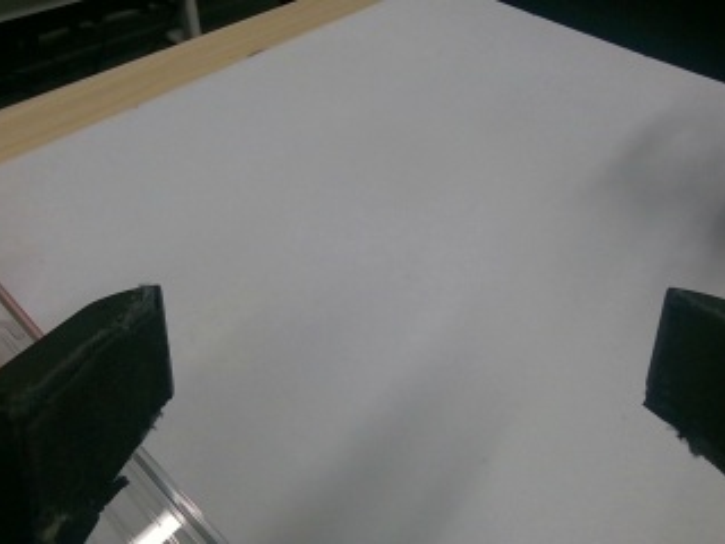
Operator: Compute the depth of the point at (325, 139) in camera coordinates.
Robot: 35 cm
Operator: depth check: the point at (524, 495) vs the point at (284, 109), which is farther
Robot: the point at (284, 109)
Operator: Give me the depth of the point at (633, 150).
Robot: 37 cm
Operator: which one closer to camera, the point at (320, 180) or the point at (556, 431)?
Robot: the point at (556, 431)
Operator: So how far away from us is the point at (488, 381) in this picture?
Robot: 24 cm
